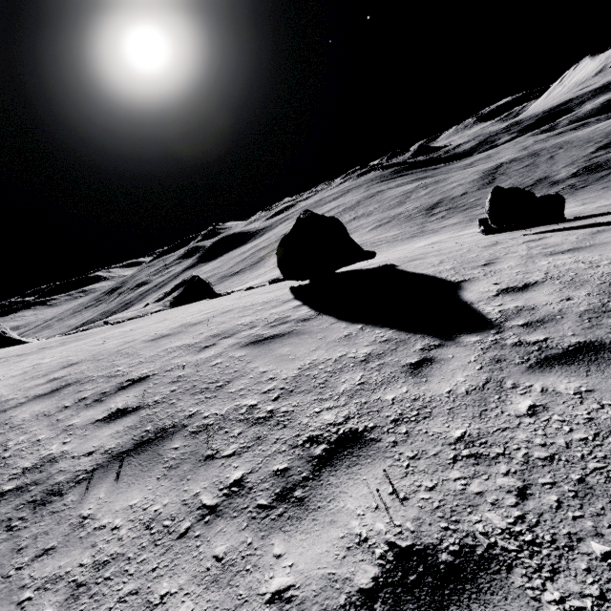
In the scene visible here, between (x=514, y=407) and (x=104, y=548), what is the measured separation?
3.20 m

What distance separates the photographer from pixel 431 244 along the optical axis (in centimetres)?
1925

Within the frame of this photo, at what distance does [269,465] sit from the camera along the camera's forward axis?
2.53 m

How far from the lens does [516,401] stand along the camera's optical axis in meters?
2.40

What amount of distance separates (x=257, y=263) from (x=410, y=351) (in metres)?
68.7

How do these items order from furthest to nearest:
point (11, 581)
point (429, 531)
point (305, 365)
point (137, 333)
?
point (137, 333) > point (305, 365) > point (11, 581) > point (429, 531)

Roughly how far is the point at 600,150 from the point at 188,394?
5132 centimetres

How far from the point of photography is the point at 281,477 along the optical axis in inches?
93.0

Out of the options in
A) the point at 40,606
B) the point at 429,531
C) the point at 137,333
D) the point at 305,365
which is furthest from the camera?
the point at 137,333

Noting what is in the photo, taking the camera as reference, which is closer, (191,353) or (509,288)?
(509,288)

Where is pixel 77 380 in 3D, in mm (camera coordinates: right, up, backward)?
(-4652, -1531, -6242)

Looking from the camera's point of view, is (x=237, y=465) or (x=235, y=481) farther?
(x=237, y=465)

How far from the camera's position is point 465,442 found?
2.17 meters

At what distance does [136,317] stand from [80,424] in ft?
68.8

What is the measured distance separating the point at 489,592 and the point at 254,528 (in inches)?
52.8

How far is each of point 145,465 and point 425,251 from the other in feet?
43.3

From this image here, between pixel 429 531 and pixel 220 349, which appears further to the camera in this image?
pixel 220 349

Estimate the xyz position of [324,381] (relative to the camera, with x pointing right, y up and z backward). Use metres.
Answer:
(0.22, -0.88, -3.54)

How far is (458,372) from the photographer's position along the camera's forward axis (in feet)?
9.71

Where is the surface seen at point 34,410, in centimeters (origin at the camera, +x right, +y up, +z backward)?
(-460, -178, -519)

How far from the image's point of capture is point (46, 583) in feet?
6.75

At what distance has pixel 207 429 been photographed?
3264 mm

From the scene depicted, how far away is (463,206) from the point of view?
1430 inches
